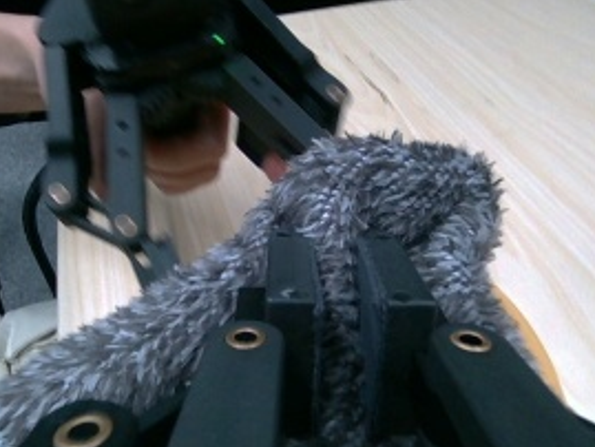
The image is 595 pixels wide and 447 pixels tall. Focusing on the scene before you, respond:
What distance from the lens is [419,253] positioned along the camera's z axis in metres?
0.099

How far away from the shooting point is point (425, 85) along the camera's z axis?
1.402 ft

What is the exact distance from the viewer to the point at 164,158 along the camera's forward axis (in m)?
0.211

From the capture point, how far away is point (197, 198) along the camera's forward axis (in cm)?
31.8

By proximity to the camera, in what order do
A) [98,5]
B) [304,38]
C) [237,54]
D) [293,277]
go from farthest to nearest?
1. [304,38]
2. [237,54]
3. [98,5]
4. [293,277]

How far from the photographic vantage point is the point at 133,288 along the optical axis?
0.265 m

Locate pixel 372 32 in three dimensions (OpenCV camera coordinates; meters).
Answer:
(0.078, -0.200, 0.505)

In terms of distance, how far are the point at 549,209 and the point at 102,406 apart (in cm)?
31.9

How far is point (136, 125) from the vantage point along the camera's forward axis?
15.2cm

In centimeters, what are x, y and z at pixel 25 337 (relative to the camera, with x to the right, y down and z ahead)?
(-18.9, 7.9, 32.5)

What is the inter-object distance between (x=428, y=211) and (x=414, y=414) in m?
0.041

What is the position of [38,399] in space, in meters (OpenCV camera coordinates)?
(-0.041, 0.028, 0.074)

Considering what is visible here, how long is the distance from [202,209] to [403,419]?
0.251 m

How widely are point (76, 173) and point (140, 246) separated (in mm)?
32

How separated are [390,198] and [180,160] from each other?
0.140 metres

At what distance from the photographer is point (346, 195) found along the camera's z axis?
9.6cm

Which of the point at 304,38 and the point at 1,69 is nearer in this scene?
the point at 1,69

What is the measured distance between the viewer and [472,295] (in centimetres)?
9.4

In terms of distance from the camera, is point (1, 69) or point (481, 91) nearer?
point (1, 69)

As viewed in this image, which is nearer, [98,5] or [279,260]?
[279,260]

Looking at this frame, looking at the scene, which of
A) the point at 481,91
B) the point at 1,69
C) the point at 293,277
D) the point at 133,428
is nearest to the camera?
the point at 133,428

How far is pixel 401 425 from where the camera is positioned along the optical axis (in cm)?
7.6

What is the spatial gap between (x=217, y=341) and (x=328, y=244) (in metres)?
0.033
